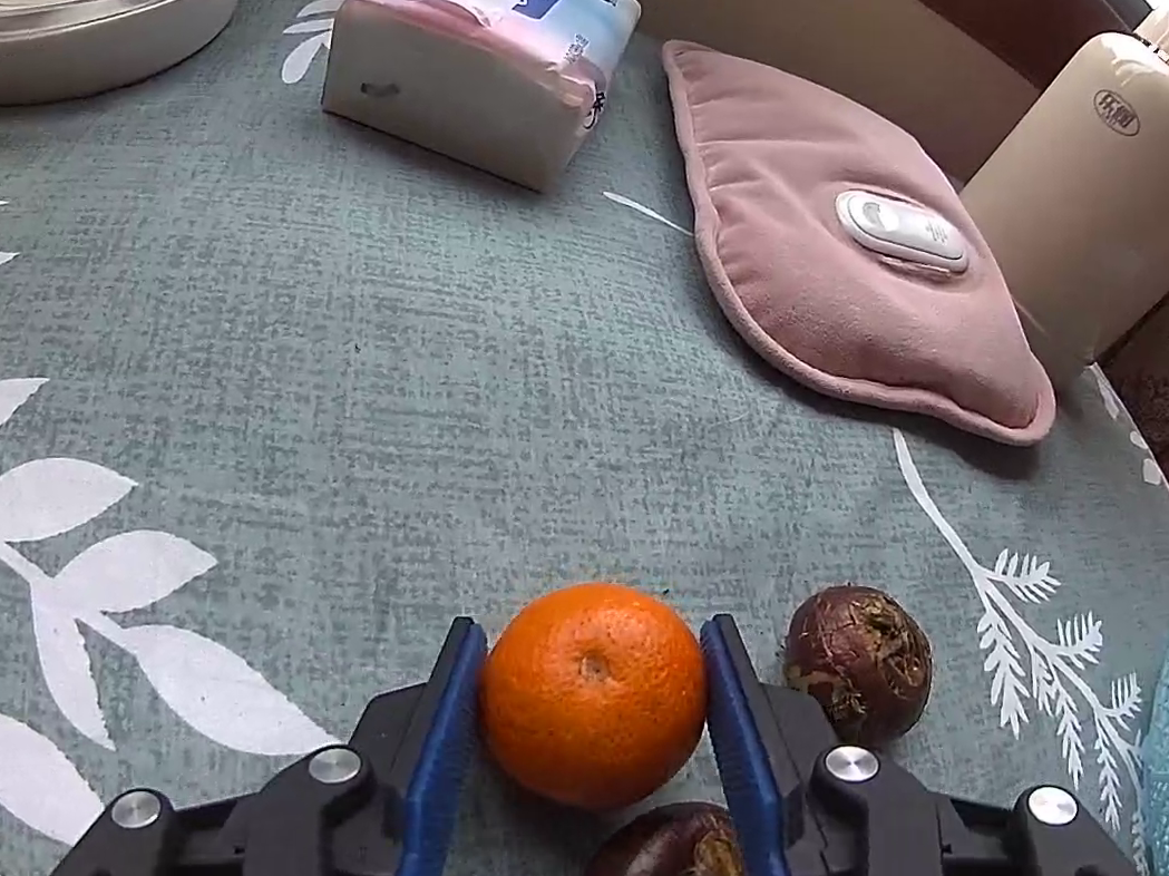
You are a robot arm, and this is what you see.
If you measured both the tissue pack near (478, 48) and the orange near (596, 671), which would turn out narrower?
the orange
in the photo, does the orange near (596, 671) have to go down or up to get to the tissue pack near (478, 48)?
up
Depth from the camera, the tissue pack near (478, 48) as reference: is the orange near (596, 671) closer or farther?
closer
